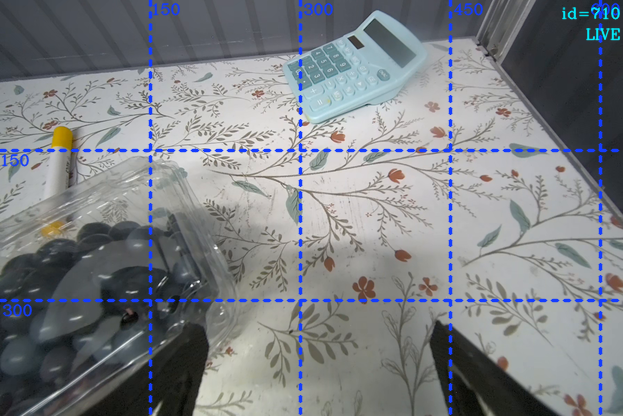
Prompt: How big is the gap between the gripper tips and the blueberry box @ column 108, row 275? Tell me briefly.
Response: Approximately 108 millimetres.

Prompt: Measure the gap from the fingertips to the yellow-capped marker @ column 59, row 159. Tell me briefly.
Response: approx 322 millimetres

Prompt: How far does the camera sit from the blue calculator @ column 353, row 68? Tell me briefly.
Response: Somewhere near 274 millimetres.

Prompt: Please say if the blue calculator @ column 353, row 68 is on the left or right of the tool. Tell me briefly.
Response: I'd say right.

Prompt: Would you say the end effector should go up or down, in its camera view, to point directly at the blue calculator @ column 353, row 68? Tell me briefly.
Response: Up, toward the blue calculator @ column 353, row 68.

